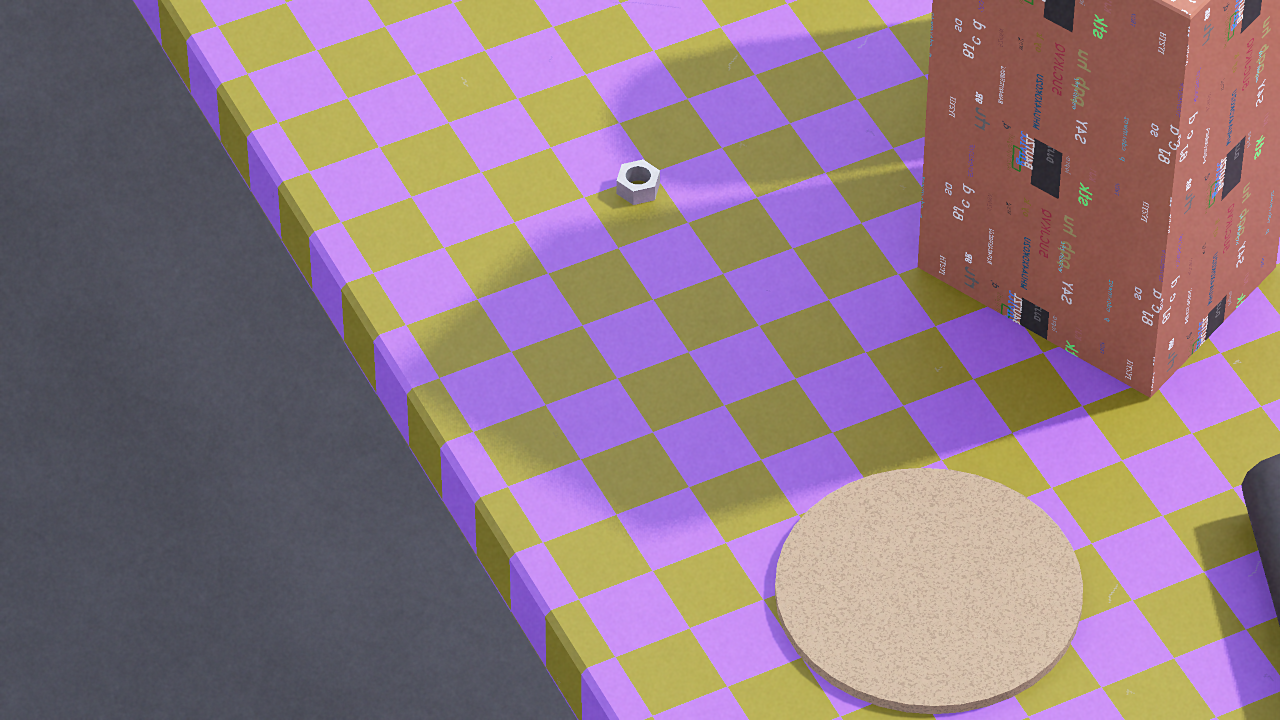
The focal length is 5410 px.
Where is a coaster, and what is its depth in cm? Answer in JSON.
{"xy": [928, 590], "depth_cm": 166.0}
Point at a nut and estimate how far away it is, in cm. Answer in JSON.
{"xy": [636, 174], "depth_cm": 177.9}
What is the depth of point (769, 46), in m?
1.823
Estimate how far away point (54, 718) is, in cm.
253.5
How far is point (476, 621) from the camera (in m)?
2.574
